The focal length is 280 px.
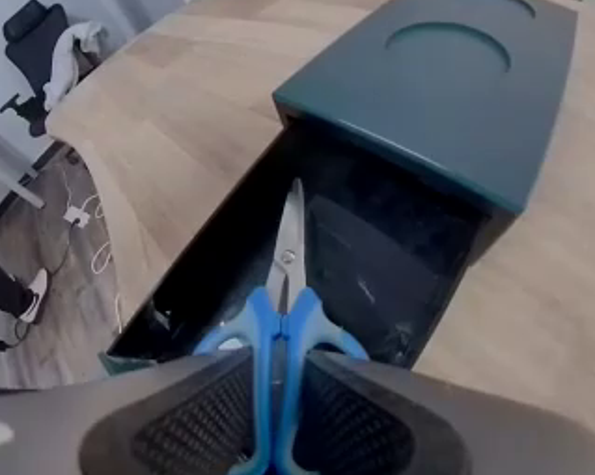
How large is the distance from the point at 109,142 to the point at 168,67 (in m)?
0.16

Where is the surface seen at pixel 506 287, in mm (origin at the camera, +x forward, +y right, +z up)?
(154, 129, -33)

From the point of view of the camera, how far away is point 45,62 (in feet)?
4.12

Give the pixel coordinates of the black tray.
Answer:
(379, 237)

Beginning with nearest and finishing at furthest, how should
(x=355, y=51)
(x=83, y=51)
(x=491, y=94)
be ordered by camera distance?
(x=491, y=94) < (x=355, y=51) < (x=83, y=51)

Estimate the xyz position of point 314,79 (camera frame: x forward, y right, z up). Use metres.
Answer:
(0.168, 0.012, 0.103)

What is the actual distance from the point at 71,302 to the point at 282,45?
60.00 inches

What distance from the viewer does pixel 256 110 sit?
0.27 metres

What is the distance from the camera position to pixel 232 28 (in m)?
0.38

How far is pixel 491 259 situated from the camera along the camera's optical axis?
163 millimetres

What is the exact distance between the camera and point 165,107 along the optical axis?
32.0 centimetres

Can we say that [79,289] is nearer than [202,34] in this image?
No

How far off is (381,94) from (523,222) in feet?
0.43

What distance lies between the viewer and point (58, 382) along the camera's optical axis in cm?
100.1

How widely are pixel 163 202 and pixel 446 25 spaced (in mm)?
285

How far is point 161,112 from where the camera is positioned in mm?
317

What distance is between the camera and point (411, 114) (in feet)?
0.46

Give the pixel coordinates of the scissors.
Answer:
(280,341)

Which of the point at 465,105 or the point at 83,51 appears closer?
the point at 465,105
